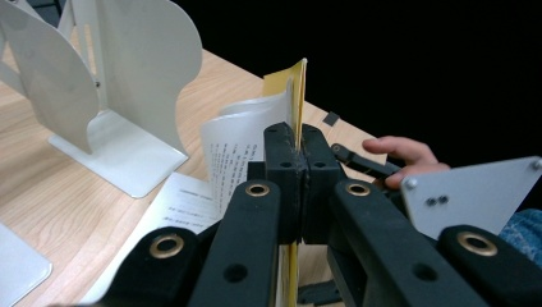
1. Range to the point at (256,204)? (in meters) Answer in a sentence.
The camera is separated from the point at (256,204) by 0.071 m.
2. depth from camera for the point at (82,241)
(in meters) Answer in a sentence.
The camera sees the point at (82,241) at a depth of 0.245 m.
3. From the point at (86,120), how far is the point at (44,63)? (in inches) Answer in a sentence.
From the point at (86,120) to the point at (44,63) it is 2.1 in.
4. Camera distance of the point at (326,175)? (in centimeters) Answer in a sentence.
The depth of the point at (326,175) is 8.4 cm.
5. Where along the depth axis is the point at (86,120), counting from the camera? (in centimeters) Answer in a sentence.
The range from the camera to the point at (86,120) is 25.2 cm.
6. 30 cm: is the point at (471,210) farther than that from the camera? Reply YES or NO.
NO
